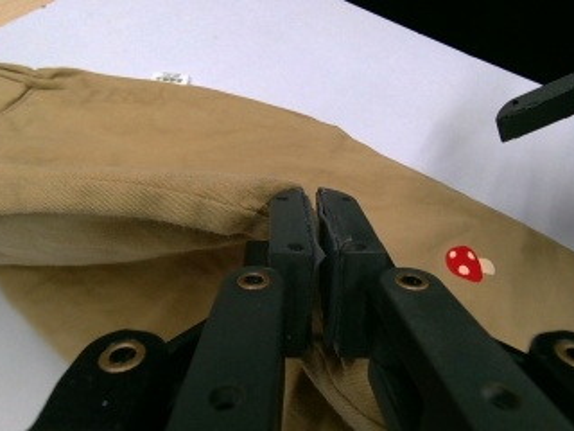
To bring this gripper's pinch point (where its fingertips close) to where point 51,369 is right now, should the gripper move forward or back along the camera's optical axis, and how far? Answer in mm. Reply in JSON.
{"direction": "forward", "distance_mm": 53}

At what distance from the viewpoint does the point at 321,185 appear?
0.233 metres

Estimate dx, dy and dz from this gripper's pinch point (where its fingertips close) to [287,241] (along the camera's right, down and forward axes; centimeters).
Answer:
(-0.8, -0.1, -2.7)

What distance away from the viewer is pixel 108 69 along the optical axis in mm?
274

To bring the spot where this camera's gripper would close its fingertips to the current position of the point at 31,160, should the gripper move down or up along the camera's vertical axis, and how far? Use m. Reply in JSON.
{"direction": "up", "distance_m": 0.037}

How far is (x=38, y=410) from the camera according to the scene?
15.7 cm

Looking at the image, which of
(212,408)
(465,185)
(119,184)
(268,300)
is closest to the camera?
(212,408)

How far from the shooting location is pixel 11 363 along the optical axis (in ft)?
0.541

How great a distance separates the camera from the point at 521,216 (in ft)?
0.814

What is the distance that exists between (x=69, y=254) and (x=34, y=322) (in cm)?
5.1

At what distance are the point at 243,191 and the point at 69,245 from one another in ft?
0.234

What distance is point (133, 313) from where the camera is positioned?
6.95 inches

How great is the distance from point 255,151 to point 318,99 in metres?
0.083

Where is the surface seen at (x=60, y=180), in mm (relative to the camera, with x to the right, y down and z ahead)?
(-69, -11, 116)

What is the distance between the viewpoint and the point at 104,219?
12.6cm

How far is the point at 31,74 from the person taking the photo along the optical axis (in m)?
0.245

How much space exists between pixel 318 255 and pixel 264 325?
3.4 centimetres

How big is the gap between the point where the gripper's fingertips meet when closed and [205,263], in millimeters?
95

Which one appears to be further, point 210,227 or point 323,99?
point 323,99

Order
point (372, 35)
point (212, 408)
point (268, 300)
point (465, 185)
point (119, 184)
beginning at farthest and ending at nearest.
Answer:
point (372, 35), point (465, 185), point (119, 184), point (268, 300), point (212, 408)

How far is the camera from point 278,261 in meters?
0.082

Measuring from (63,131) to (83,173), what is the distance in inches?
5.19

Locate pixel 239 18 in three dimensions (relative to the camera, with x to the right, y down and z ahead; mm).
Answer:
(-41, -170, 333)

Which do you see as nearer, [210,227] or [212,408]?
[212,408]

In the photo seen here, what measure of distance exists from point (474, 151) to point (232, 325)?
26.4 centimetres

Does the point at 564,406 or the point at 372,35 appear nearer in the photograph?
the point at 564,406

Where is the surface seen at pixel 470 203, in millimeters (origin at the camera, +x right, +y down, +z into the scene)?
(114, -7, 243)
